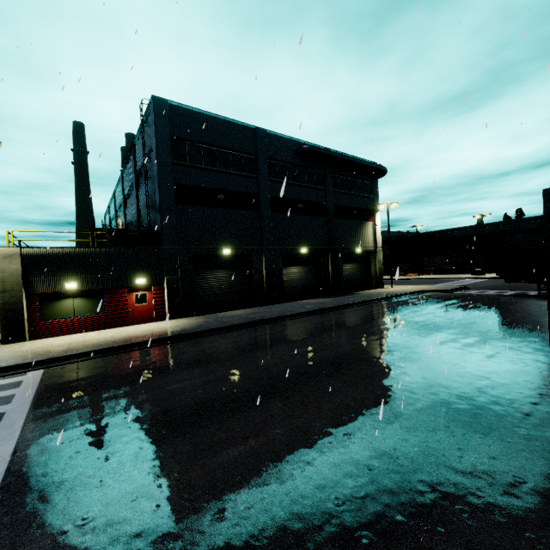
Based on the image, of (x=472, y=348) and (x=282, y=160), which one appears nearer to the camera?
(x=472, y=348)

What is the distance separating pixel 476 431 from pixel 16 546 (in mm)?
7020

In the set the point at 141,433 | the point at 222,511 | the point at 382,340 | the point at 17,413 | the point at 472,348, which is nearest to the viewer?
the point at 222,511

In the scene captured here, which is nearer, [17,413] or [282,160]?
[17,413]

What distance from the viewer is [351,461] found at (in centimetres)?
443

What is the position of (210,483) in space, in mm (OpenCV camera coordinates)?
(-982, 3153, 4160)

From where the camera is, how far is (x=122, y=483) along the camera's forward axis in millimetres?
4270

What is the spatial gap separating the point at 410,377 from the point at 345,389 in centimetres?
198

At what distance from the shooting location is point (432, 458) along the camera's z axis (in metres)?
4.39

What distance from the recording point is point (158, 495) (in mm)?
3990

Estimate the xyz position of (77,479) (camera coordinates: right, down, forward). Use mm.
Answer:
(-3171, 3282, 4422)

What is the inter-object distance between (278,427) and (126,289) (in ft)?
49.6

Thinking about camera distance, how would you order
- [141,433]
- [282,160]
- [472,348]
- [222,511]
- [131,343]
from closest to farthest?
[222,511], [141,433], [472,348], [131,343], [282,160]

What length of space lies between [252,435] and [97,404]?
177 inches

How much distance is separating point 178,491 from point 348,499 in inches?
96.2

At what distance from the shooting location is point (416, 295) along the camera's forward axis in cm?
2617

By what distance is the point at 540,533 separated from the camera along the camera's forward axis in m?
3.11

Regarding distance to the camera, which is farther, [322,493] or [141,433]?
[141,433]

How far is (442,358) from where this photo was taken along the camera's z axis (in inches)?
348

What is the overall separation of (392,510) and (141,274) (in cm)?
1768

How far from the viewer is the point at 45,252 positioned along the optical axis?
1495cm

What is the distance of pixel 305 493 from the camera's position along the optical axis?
12.7 feet

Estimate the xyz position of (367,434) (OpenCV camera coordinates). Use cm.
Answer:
(172, 297, 512)
